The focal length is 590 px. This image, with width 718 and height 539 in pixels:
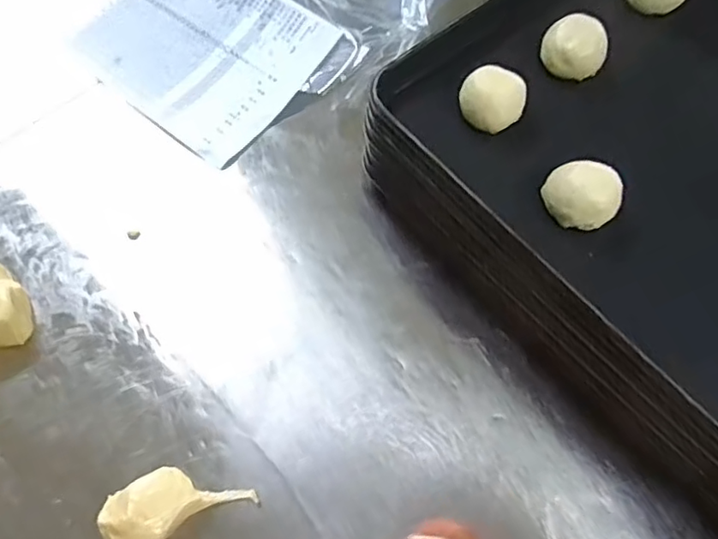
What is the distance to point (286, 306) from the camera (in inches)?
21.85

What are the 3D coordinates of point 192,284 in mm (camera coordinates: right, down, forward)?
(-161, 16, 560)

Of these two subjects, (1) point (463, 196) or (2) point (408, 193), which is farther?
(2) point (408, 193)

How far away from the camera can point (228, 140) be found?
2.088 ft

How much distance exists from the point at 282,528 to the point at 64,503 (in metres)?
0.18

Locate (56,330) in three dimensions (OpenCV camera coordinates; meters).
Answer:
(-0.281, 0.057, 0.526)

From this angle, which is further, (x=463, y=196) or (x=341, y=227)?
(x=341, y=227)

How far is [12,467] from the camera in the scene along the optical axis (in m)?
0.47

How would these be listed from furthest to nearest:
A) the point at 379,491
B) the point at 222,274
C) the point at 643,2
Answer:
the point at 643,2 > the point at 222,274 > the point at 379,491

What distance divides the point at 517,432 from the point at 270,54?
0.47 meters

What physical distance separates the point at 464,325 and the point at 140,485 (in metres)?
0.32

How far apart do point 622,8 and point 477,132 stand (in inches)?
8.19

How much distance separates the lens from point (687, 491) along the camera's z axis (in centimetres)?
49.3

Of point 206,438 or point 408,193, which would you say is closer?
point 206,438

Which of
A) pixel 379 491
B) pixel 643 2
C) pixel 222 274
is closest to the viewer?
pixel 379 491

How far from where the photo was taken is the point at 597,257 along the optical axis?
0.52 meters

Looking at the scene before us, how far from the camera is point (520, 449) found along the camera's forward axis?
513 mm

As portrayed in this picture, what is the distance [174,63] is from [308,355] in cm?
37.4

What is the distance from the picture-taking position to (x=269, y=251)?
23.09 inches

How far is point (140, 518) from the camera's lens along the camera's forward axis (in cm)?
43.2

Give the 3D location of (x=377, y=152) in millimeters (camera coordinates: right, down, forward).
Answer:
(15, -108, 578)

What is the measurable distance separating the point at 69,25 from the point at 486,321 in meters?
0.58

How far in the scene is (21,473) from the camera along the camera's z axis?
0.47 metres
